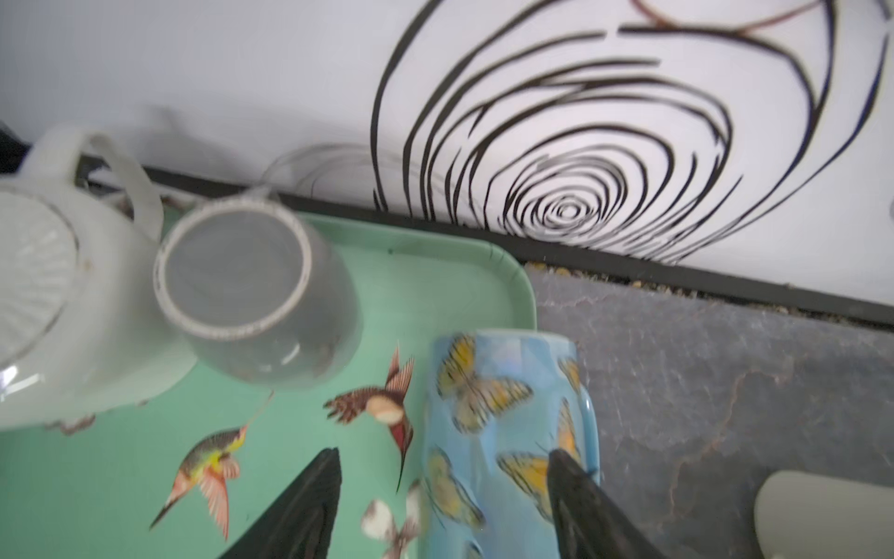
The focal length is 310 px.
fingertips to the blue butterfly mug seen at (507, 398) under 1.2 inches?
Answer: no
